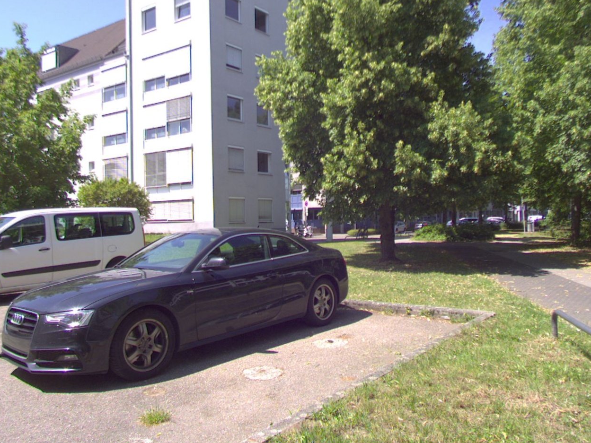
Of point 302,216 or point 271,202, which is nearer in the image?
point 271,202

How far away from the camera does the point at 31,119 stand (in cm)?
1592

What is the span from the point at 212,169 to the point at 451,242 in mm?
14429

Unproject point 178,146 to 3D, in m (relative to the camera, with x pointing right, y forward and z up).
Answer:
(-7.20, 28.60, 4.50)

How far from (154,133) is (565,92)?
2325 cm

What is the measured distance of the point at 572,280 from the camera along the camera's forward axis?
1067cm

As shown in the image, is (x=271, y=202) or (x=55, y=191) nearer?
(x=55, y=191)

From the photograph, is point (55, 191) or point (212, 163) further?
point (212, 163)

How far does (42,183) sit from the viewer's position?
16.8 m

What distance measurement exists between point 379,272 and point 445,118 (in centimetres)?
434

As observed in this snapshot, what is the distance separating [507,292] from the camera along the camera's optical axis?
29.7ft

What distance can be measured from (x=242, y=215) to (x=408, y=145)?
18813 millimetres

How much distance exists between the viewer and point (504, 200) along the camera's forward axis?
1305 cm

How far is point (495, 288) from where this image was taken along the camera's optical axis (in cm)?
948

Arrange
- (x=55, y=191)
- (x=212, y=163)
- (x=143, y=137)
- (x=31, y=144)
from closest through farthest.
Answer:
(x=31, y=144) → (x=55, y=191) → (x=212, y=163) → (x=143, y=137)

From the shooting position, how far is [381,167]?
500 inches

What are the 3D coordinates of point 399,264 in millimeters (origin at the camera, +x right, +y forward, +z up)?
(3225, 14972, -1319)

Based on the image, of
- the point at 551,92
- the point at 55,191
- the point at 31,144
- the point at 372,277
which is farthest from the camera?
the point at 55,191

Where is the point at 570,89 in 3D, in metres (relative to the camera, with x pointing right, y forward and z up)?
(7.30, 12.79, 3.41)

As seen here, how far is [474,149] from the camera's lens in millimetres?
11499

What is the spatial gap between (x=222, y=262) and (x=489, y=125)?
10.3 m

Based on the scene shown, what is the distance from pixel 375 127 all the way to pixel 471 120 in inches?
96.4

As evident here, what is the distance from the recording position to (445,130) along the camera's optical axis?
1185 cm
